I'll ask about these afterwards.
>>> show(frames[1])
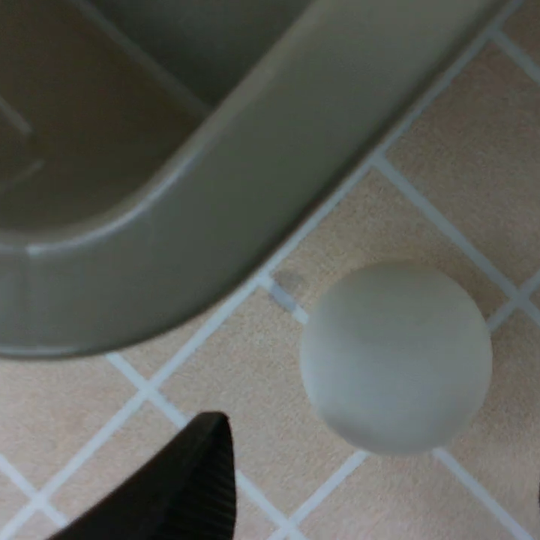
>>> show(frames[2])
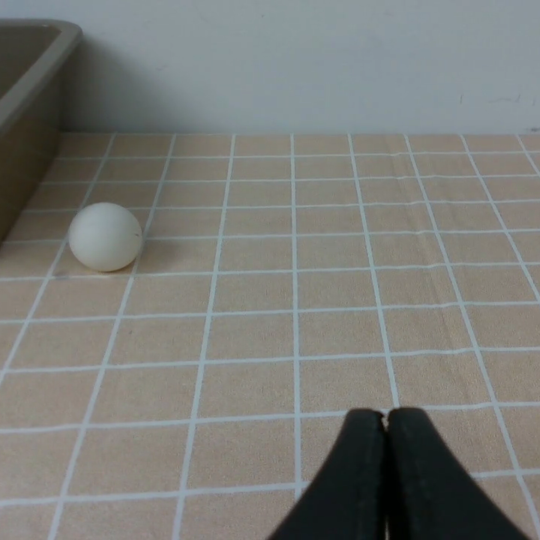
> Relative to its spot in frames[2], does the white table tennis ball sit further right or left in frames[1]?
right
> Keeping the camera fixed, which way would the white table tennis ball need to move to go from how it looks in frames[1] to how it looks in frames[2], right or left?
left
